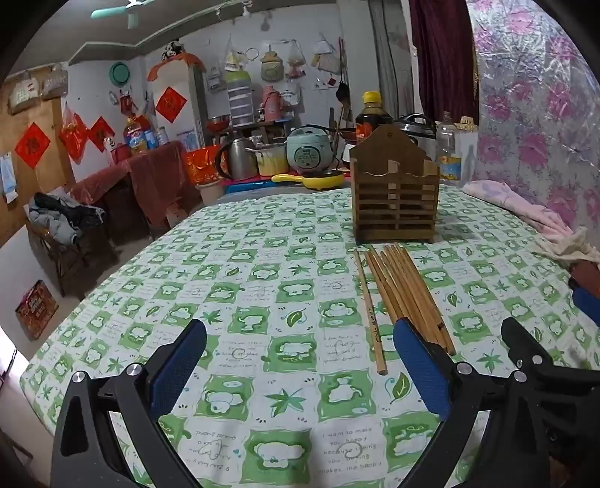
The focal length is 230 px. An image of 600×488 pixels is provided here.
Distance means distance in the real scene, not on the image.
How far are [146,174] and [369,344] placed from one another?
1858mm

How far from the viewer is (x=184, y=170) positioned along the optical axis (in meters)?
1.895

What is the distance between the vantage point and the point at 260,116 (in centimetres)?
198.1

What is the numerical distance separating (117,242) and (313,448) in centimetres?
251.9

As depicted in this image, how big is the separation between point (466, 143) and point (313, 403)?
1066 mm

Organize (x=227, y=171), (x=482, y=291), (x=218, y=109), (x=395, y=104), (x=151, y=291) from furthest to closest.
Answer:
(x=218, y=109), (x=395, y=104), (x=227, y=171), (x=151, y=291), (x=482, y=291)

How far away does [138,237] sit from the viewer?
6.160 feet

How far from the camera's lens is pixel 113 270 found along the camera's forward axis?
140.9 cm

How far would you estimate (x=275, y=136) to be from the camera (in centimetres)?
205.6

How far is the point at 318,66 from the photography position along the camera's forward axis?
179.9cm

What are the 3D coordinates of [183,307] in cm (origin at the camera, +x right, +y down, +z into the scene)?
(-14.7, 6.5, 25.7)

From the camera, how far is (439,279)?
10.35 inches

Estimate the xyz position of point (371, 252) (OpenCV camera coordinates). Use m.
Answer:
(0.107, -0.005, 0.343)

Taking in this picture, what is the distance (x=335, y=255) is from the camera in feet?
1.141

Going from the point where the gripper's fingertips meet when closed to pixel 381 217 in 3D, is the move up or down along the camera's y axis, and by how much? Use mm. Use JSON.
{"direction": "up", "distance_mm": 96}

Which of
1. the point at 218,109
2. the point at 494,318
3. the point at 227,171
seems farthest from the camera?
the point at 218,109

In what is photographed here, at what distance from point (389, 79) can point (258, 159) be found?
1.773 meters

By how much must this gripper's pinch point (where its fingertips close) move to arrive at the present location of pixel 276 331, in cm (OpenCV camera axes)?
(-2.4, 4.0, 9.0)

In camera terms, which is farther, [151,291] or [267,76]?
[267,76]

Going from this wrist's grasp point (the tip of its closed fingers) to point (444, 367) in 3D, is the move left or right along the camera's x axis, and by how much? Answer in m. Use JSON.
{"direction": "right", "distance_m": 0.053}

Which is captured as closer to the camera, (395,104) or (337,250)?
(337,250)

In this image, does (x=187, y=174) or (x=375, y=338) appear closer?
(x=375, y=338)

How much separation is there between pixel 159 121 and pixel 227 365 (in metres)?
2.804

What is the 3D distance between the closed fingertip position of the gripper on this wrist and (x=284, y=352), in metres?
0.085

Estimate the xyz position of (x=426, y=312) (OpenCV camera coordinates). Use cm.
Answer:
(13.2, 5.9, 21.3)

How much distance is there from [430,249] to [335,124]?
2.317 metres

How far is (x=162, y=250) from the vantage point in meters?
0.428
